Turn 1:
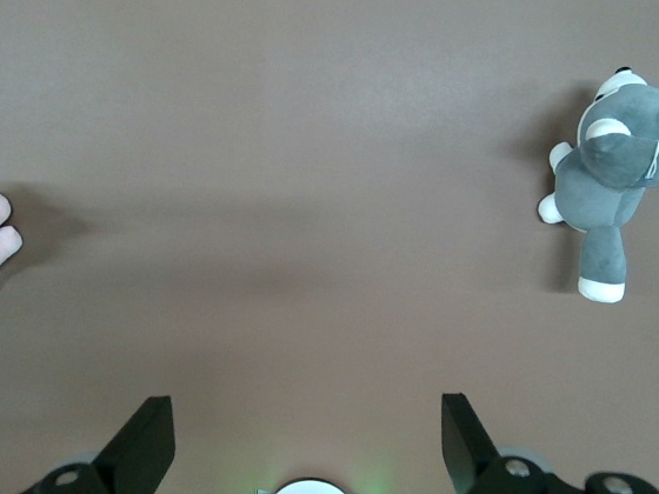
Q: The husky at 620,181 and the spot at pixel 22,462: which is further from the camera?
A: the spot at pixel 22,462
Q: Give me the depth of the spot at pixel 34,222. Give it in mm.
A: 653 millimeters
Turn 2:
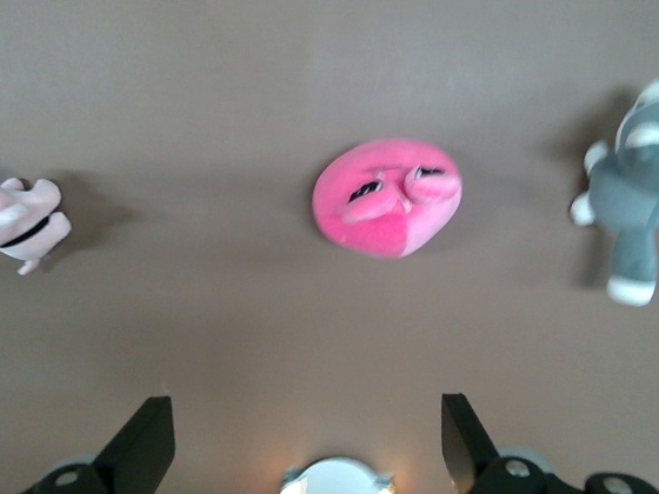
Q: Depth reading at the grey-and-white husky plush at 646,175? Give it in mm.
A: 510 millimeters
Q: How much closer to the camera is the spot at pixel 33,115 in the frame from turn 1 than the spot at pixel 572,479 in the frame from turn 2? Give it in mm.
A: 149 millimeters
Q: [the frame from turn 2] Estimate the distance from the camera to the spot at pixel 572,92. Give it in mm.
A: 602 millimeters
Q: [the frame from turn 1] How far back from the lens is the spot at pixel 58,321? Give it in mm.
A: 687 millimeters
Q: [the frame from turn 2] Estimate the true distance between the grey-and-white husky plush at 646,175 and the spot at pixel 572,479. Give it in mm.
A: 544 millimeters
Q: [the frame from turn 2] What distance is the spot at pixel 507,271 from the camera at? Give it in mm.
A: 675 millimeters
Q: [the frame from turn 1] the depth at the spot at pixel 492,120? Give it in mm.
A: 607 millimeters
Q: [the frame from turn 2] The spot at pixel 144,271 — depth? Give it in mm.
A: 704 millimeters
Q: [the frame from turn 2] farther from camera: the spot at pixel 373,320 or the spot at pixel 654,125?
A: the spot at pixel 373,320
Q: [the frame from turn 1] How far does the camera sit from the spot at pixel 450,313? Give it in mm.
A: 672 millimeters
